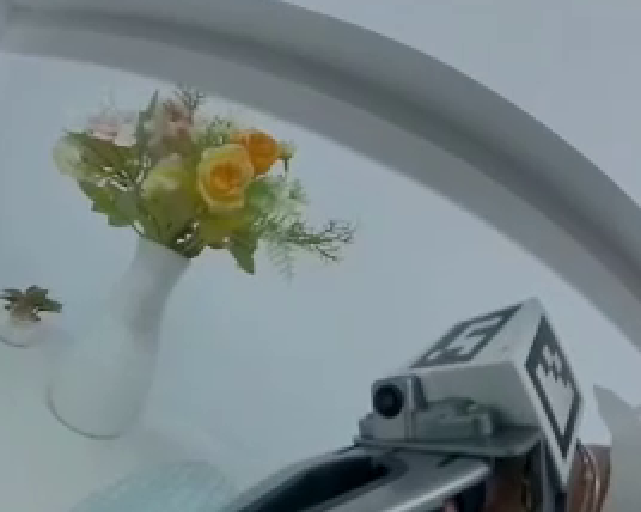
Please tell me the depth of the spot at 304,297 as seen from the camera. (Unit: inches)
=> 28.4 inches
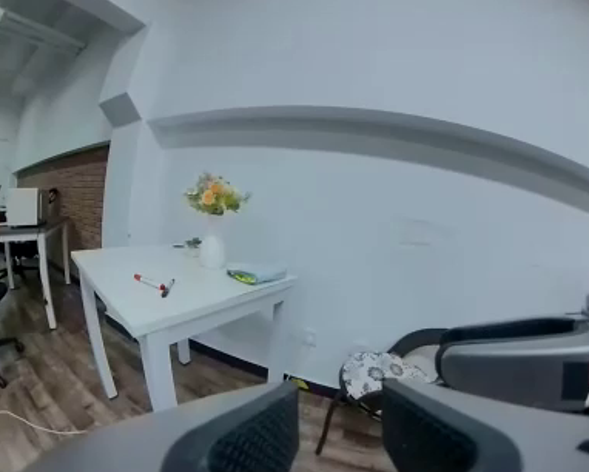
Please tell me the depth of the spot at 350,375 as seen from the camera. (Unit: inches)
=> 31.1 inches
